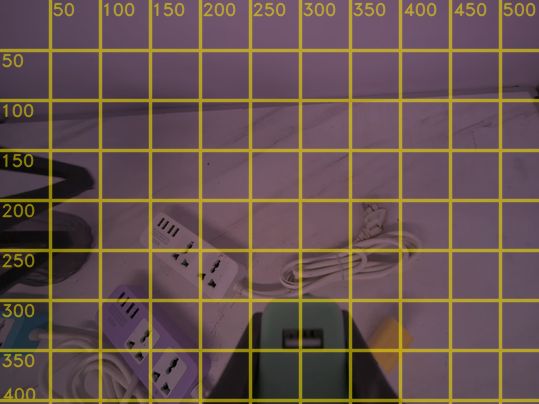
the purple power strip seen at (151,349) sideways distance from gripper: left by 18 cm
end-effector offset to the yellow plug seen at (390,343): right by 9 cm, down by 14 cm and forward by 9 cm
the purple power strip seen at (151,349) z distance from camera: 27 cm
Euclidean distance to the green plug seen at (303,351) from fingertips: 2 cm
